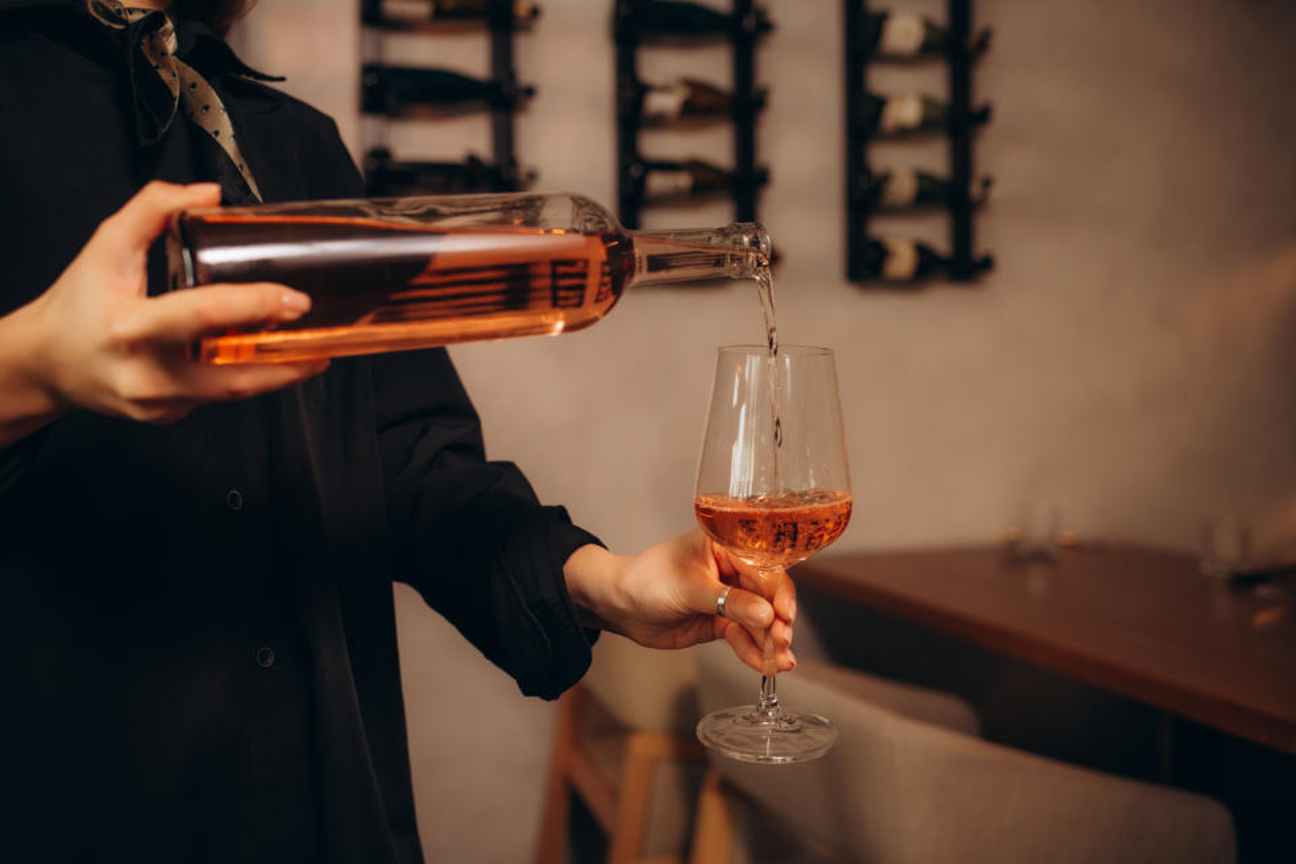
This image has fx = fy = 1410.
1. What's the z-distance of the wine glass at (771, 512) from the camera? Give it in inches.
It's 30.1 in away.
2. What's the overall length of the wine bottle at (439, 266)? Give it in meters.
Roughly 0.280 m.
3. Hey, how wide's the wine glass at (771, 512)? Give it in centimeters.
Somewhere near 8.6 cm.
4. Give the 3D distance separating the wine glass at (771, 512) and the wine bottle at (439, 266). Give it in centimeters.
Straight line: 22.9 cm.
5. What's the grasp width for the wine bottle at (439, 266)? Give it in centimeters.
It's about 6.9 cm across.
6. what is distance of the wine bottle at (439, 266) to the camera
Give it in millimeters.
Somewhere near 660 mm.
